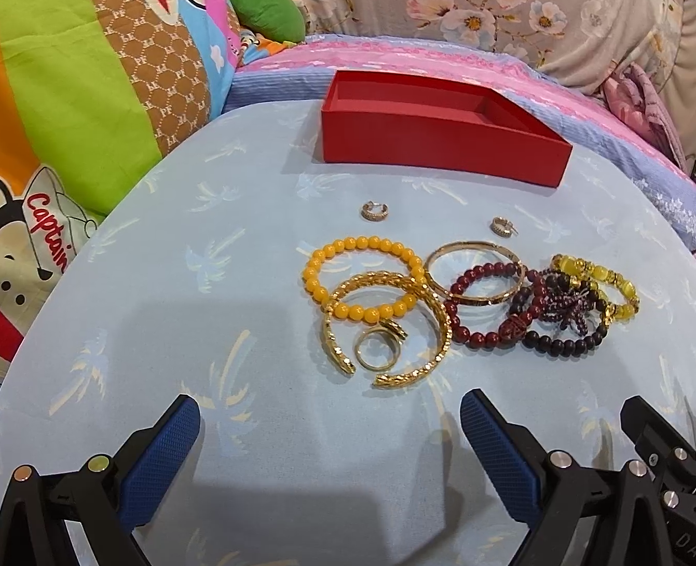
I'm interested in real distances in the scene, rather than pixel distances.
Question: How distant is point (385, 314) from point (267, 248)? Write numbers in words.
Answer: eight centimetres

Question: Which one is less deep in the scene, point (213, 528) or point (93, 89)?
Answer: point (213, 528)

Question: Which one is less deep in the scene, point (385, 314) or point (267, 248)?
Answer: point (385, 314)

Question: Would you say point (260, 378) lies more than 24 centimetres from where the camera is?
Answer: nope

